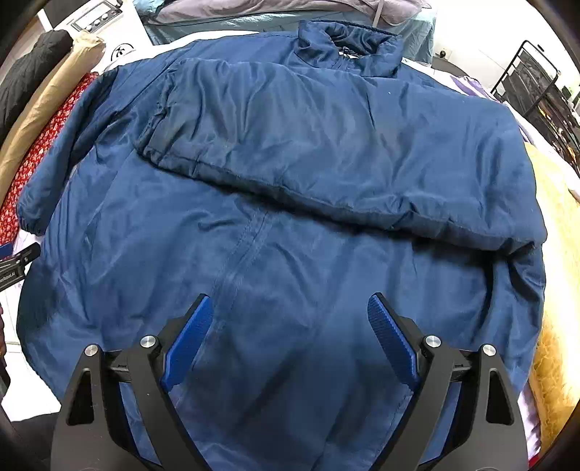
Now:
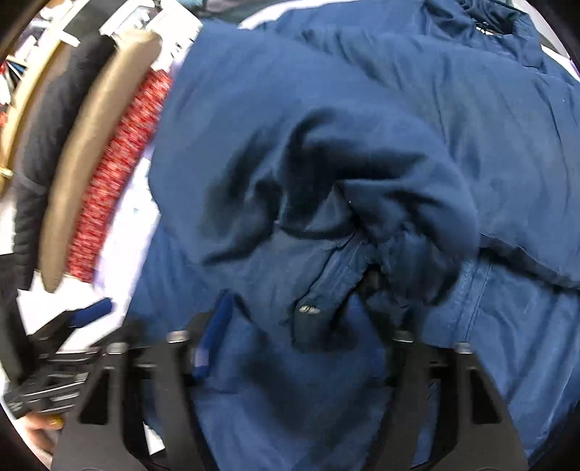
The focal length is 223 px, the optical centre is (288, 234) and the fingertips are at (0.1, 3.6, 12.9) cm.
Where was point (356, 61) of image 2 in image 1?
[200, 82]
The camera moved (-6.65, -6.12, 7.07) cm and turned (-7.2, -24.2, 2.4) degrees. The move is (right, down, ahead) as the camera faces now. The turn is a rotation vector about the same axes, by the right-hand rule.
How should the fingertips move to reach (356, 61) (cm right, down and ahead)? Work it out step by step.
In image 1: (200, 82)
Lens distortion: too large to triangulate
Depth ≈ 11.0 cm
Right of the camera ≈ 4.5 cm
Down from the camera ≈ -11.6 cm
From the fingertips = (right, down, depth) − fingertips = (4.5, -11.6, 11.0) − (0.1, 3.6, 12.9) = (4.4, -15.2, -1.9) cm
Between the fingers? no
